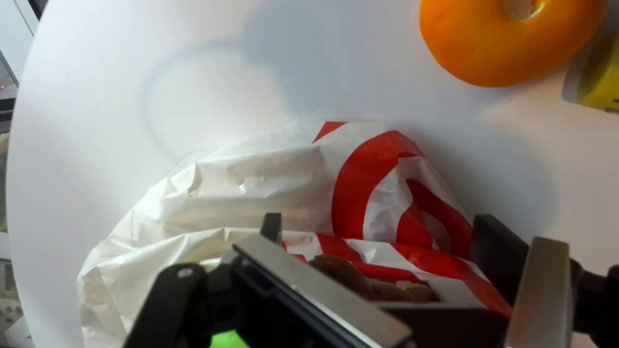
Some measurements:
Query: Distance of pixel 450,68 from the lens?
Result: Around 0.168 m.
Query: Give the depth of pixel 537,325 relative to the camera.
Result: Around 0.078 m.
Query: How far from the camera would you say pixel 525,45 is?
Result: Around 0.151 m.
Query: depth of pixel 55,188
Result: Around 0.323 m.
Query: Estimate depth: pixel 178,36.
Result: Around 0.246 m.
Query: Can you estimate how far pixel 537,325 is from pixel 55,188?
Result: Around 0.374 m.
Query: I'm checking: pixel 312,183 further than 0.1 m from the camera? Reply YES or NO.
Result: YES.
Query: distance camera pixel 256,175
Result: Around 0.215 m.
